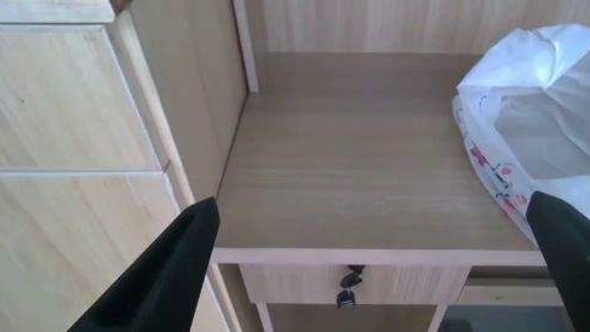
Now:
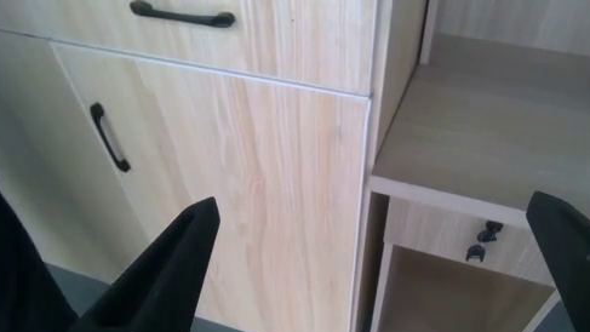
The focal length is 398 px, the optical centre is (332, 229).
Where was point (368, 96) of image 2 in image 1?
[162, 169]
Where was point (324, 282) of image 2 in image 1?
out of view
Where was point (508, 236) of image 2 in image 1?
[373, 276]
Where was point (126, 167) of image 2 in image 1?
out of view
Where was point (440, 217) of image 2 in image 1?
[299, 270]
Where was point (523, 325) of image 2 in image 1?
out of view
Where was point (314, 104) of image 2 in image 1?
[101, 189]
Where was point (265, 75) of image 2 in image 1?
[22, 168]
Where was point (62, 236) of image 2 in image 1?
out of view
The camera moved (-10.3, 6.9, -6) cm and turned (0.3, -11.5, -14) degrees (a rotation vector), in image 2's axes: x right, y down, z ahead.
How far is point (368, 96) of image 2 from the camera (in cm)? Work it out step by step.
In image 1: (162, 169)
Lens distortion: small
Without the rotation = (162, 169) rotated by (-0.3, 11.5, 14) degrees = (267, 147)
Parallax in x = 267 - 368 = -101 px
Pixels from centre = 267 - 332 = -65 px
Depth = (focal length * move right - pixels from centre * move ahead) / parallax = (398 * (-10.3) - (-65) * (-6)) / (-101) = (-4099.4 - 390) / (-101) = -4489.4 / (-101) = 44.4 cm
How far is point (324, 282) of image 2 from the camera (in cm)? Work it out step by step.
In image 1: out of view, so can't triangulate
Depth ~ 74.4 cm
